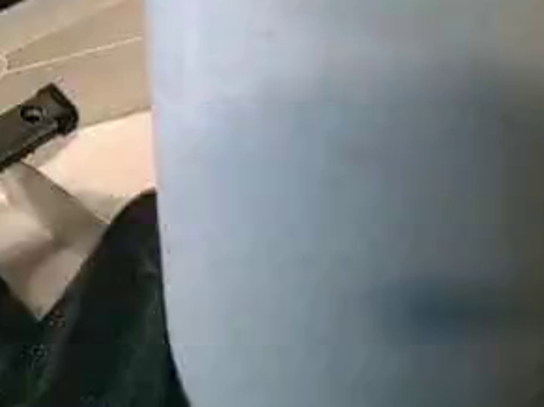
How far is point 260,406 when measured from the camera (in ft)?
0.212

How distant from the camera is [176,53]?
0.058 metres

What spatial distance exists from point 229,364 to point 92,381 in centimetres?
1.2

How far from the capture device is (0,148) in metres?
0.206

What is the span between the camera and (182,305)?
6.7 centimetres

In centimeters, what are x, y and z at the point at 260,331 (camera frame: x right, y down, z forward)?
(-0.1, 1.1, 6.1)

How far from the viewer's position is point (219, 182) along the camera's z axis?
5.8 cm

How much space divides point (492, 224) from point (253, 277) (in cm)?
1.9

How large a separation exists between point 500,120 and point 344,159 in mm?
11

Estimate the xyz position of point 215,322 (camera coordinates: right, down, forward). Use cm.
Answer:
(-0.5, 1.0, 6.4)

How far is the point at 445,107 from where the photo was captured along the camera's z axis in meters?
0.051

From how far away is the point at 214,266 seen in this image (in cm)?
6.2

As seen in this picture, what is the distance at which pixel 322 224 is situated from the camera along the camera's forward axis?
56 millimetres
